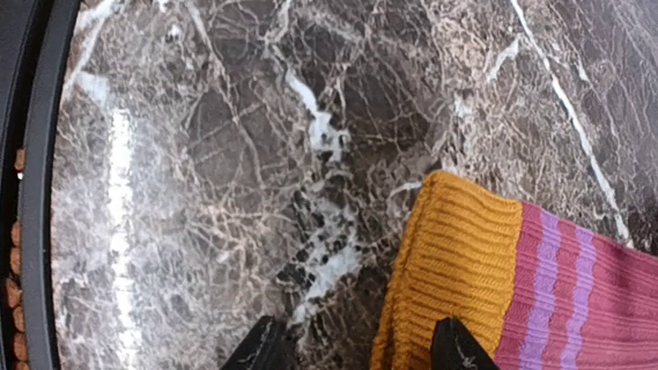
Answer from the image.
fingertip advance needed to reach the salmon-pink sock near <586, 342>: 0.007 m.
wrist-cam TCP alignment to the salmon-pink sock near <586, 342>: 0.081 m to the right and 0.028 m down.
